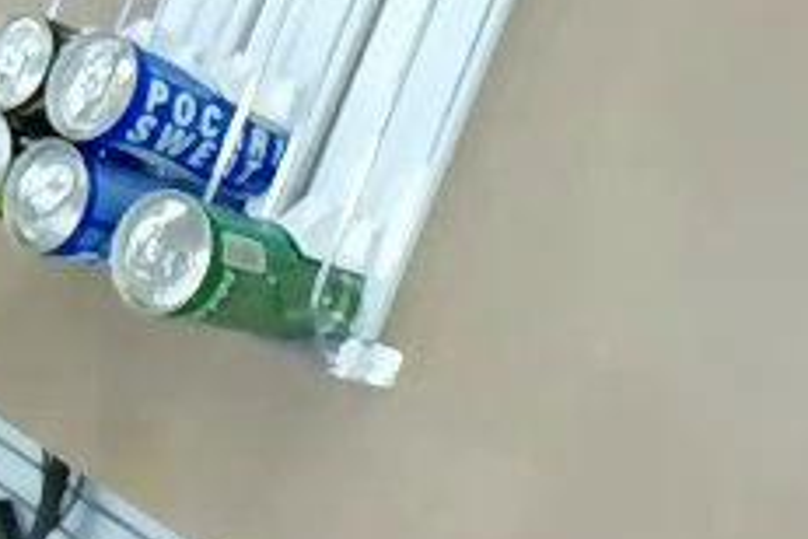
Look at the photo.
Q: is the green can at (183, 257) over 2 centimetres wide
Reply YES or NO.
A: YES
